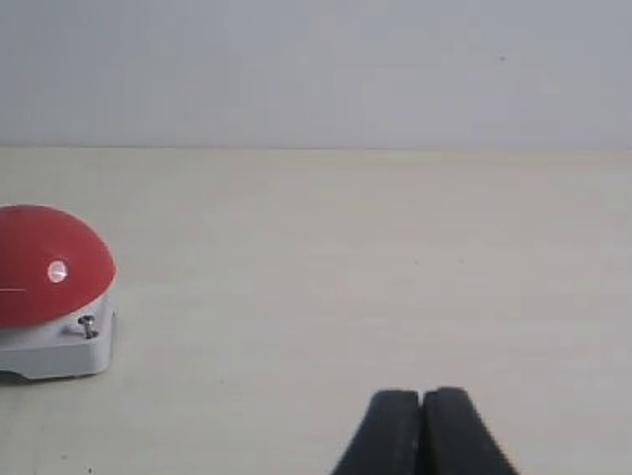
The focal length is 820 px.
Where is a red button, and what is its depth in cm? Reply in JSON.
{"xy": [19, 266], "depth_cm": 40.9}
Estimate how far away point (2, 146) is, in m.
0.69
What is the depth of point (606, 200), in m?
0.61
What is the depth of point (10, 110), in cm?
68.1
